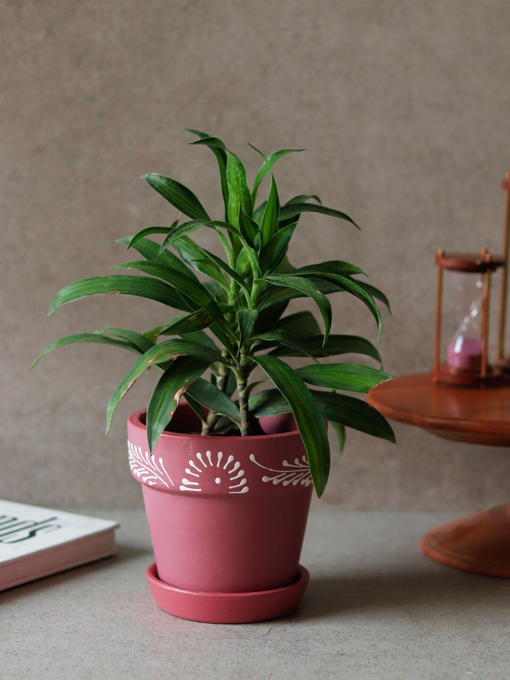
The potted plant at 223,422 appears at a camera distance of 78.0 cm.
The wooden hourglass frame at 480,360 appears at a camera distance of 94.2 cm.
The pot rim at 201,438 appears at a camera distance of 72.5 cm.
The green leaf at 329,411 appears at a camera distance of 74.8 cm.
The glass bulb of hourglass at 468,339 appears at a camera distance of 94.6 cm.
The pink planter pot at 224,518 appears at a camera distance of 73.2 cm.
